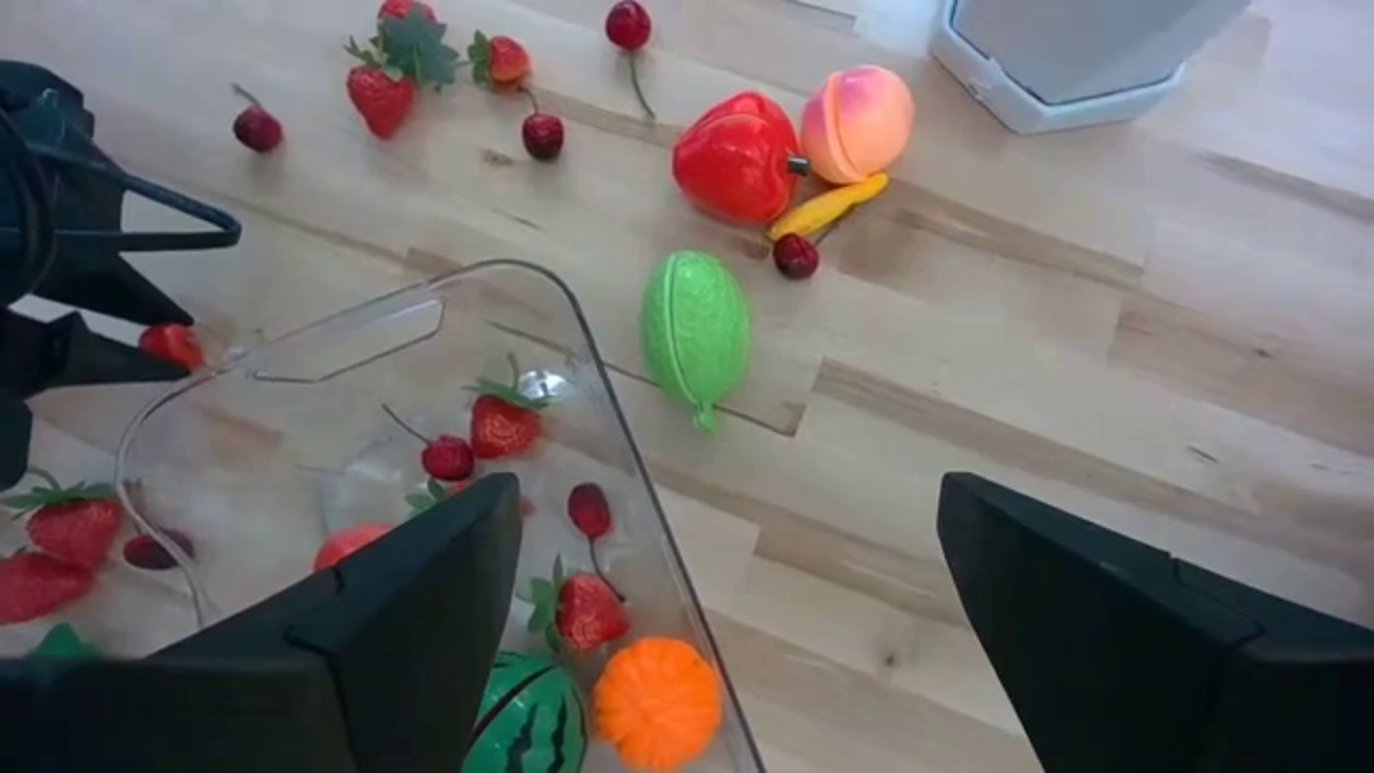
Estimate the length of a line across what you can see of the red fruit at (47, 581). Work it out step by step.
Real span ≈ 2.6 cm
Edges: (47, 557), (47, 613)
Span in pixels = 613 - 557 = 56 px
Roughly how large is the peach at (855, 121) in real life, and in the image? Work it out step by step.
Real span ≈ 5.7 cm
Edges: (804, 147), (910, 95)
Span in pixels = √((910 - 804)² + (147 - 95)²) = 118 px
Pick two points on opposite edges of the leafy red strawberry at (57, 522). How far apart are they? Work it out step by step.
Real span ≈ 2.9 cm
Edges: (47, 550), (70, 488)
Span in pixels = √((70 - 47)² + (550 - 488)²) = 66 px
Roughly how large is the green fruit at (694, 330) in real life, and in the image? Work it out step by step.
Real span ≈ 7.0 cm
Edges: (689, 405), (700, 251)
Span in pixels = √((700 - 689)² + (405 - 251)²) = 154 px
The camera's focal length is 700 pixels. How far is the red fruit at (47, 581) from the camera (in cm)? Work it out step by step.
Depth = focal length · real span / span in pixels = 700 · 2.6 / 56 = 32.5 cm
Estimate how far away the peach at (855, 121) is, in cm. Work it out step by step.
Depth = focal length · real span / span in pixels = 700 · 5.7 / 118 = 33.8 cm
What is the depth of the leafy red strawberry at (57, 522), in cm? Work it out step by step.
Depth = focal length · real span / span in pixels = 700 · 2.9 / 66 = 30.8 cm
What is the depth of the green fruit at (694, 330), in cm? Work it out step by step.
Depth = focal length · real span / span in pixels = 700 · 7.0 / 154 = 31.8 cm
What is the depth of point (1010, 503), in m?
0.09
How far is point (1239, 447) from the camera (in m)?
0.33
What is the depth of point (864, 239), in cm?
35.7
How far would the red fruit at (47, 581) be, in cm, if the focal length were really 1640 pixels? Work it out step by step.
Depth = focal length · real span / span in pixels = 1640 · 2.6 / 56 = 76.1 cm
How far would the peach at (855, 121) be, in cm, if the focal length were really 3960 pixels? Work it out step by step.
Depth = focal length · real span / span in pixels = 3960 · 5.7 / 118 = 191.3 cm
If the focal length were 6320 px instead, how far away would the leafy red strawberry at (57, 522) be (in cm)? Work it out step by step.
Depth = focal length · real span / span in pixels = 6320 · 2.9 / 66 = 277.7 cm
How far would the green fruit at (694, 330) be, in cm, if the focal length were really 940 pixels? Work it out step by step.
Depth = focal length · real span / span in pixels = 940 · 7.0 / 154 = 42.7 cm
